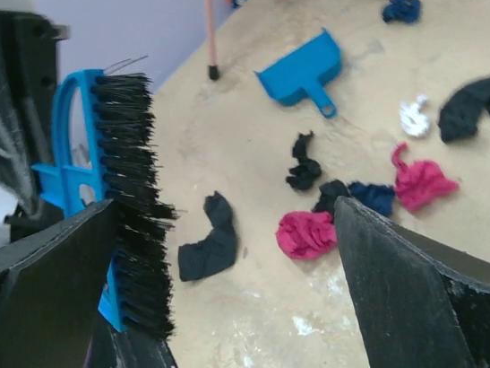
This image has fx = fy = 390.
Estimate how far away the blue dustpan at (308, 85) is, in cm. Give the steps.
Real size ≈ 9.7 cm
Endpoints: (280, 103), (341, 65)
Apparent size = sqrt((341 - 280)^2 + (103 - 65)^2) = 72 px
Distance from the camera = focal length * real size / apparent size = 390 * 9.7 / 72 = 52.5 cm
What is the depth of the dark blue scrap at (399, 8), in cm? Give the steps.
Real size ≈ 4.6 cm
Endpoints: (384, 8), (420, 10)
Apparent size = sqrt((420 - 384)^2 + (10 - 8)^2) = 36 px
Distance from the camera = focal length * real size / apparent size = 390 * 4.6 / 36 = 49.8 cm
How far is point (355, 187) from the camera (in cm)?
42.3
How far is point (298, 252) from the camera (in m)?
0.406
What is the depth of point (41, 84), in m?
0.247
